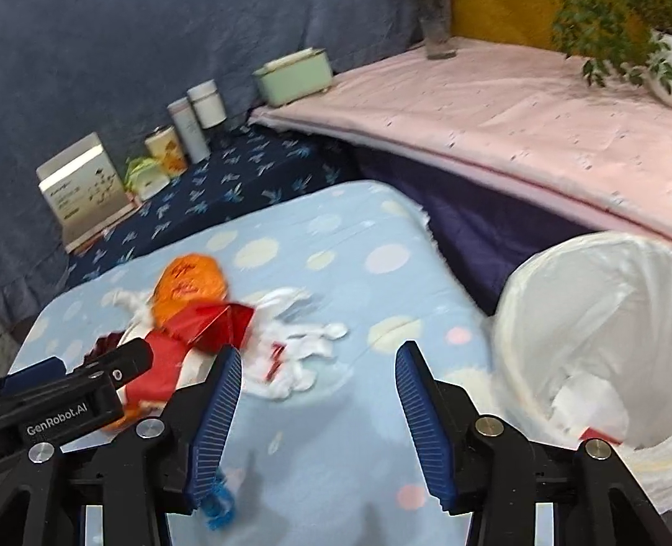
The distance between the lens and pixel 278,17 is 94.0 cm.
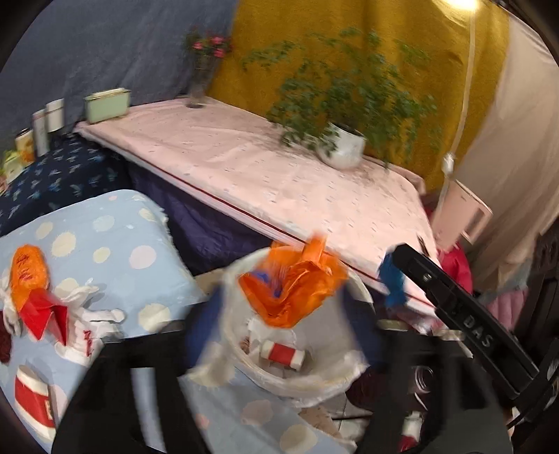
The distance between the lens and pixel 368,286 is 37.8 cm.
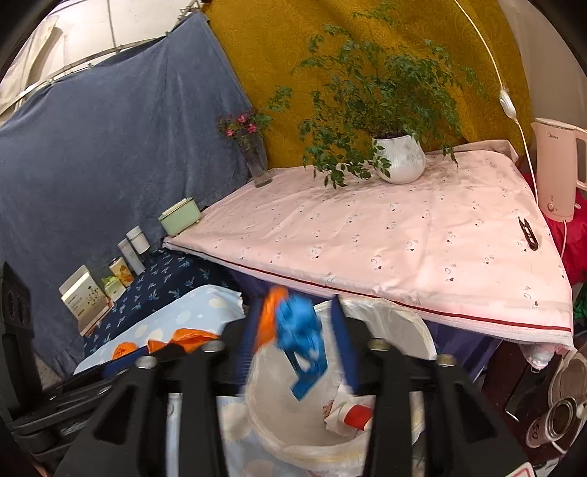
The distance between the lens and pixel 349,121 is 56.8 cm.
